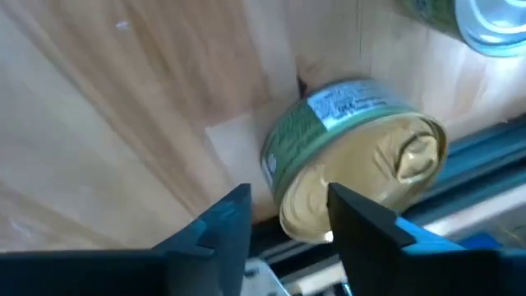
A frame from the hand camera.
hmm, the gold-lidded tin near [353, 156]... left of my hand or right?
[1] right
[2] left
1
